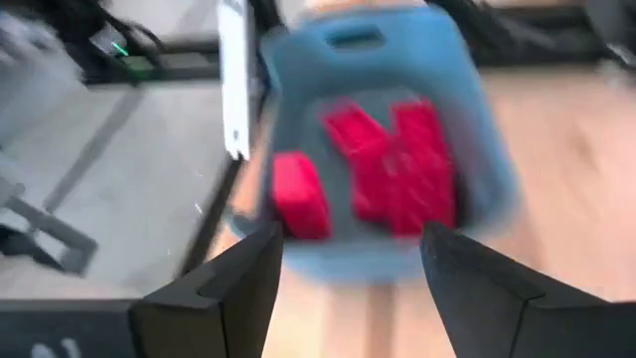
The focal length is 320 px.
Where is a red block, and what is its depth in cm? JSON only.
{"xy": [301, 204], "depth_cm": 17.6}
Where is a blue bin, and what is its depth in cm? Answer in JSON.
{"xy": [379, 56], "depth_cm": 27.5}
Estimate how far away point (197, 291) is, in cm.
6.1
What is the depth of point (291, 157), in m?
0.195
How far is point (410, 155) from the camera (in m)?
0.209
